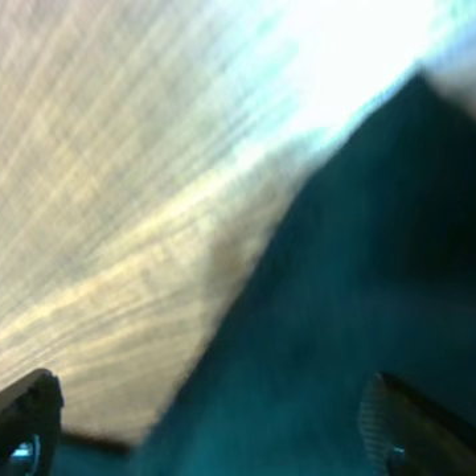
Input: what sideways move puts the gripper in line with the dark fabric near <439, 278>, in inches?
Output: 2.4 right
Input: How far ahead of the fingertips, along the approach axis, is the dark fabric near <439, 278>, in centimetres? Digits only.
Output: 2.9
